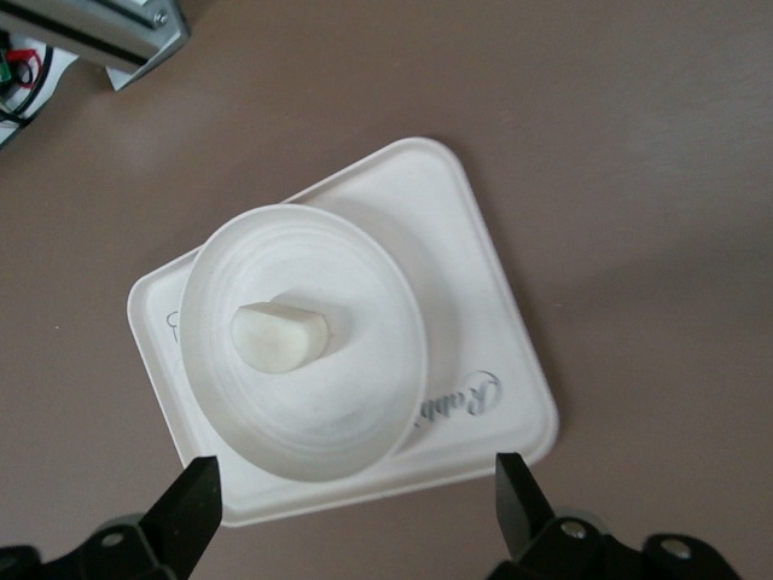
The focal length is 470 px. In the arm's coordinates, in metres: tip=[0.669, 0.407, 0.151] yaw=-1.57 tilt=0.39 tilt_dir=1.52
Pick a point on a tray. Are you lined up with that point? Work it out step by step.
Tray: pixel (489, 404)
Going straight down, the gripper lands at: (460, 362)
Gap right in the picture ≈ 0.019 m
Gap up in the picture ≈ -0.026 m
Picture right, in the arm's axes = (cos(yaw), sin(yaw)) = (cos(-1.57), sin(-1.57)) = (0.001, -1.000)
Picture up, in the arm's axes = (-sin(yaw), cos(yaw)) = (1.000, 0.001)
Move = gap right × picture right + gap up × picture up = 0.019 × (0.001, -1.000) + (-0.026) × (1.000, 0.001) = (-0.026, -0.019) m
Goal = tip + move = (0.669, 0.407) + (-0.026, -0.019) = (0.643, 0.388) m
Distance to move = √((-0.026)² + (-0.019)²) = 0.032 m
Lined up (within 0.02 m)? 0.032 ≥ 0.02, so no
